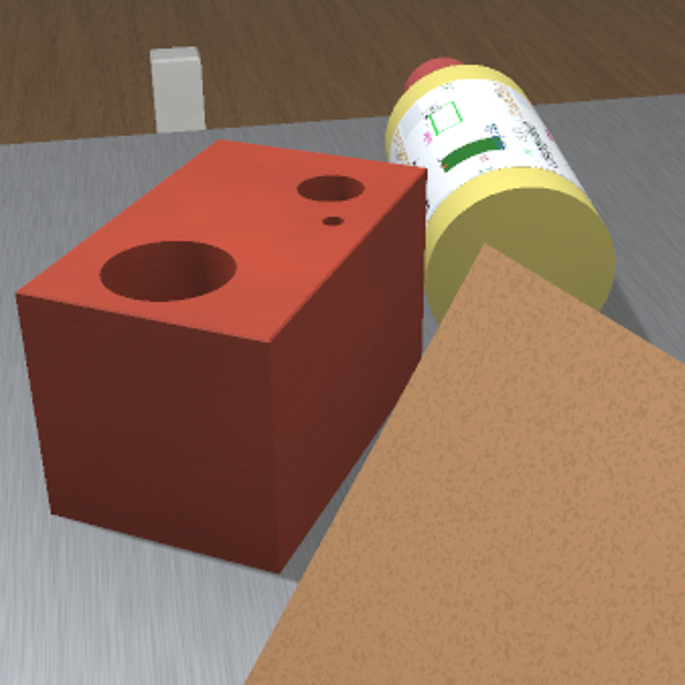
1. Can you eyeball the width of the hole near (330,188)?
roughly 18mm
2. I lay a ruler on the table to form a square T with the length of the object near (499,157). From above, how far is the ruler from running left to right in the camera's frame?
roughly 4°
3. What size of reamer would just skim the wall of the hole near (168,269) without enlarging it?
roughly 31mm
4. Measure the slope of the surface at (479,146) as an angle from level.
roughly 16°
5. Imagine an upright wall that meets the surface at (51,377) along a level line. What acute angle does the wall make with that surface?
roughly 0°
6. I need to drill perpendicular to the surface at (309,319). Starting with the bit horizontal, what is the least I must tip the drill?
roughly 0°
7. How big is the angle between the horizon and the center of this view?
roughly 30°
